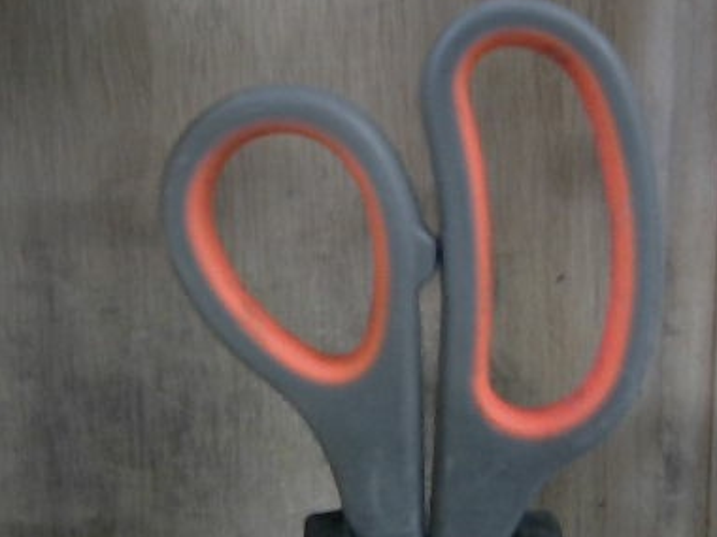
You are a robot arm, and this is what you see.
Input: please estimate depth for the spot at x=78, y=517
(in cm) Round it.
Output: roughly 21 centimeters
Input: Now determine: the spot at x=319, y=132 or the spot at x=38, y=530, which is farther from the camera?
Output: the spot at x=38, y=530
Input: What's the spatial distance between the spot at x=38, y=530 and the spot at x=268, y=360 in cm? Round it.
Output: roughly 11 centimeters
